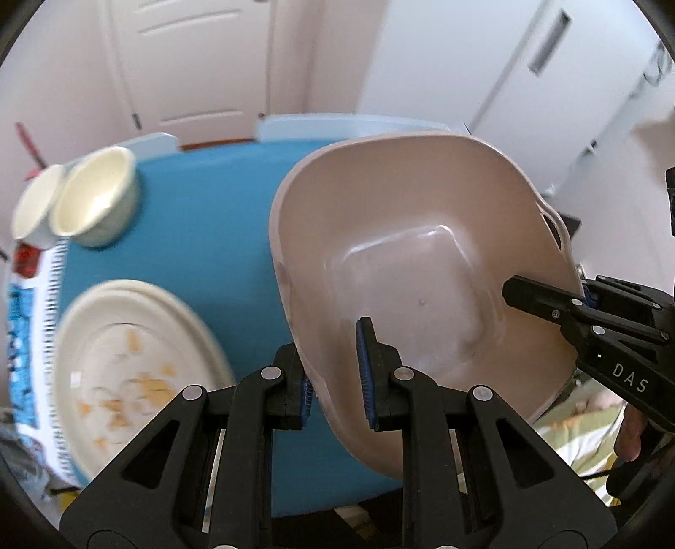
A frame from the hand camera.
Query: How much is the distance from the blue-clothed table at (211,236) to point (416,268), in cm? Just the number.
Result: 16.3
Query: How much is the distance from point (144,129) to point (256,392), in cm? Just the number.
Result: 139.1
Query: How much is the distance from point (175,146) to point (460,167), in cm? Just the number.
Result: 27.6
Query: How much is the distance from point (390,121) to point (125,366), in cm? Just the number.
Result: 35.3
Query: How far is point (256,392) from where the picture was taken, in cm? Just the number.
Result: 6.5
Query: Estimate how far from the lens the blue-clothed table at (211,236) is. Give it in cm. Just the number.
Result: 20.3
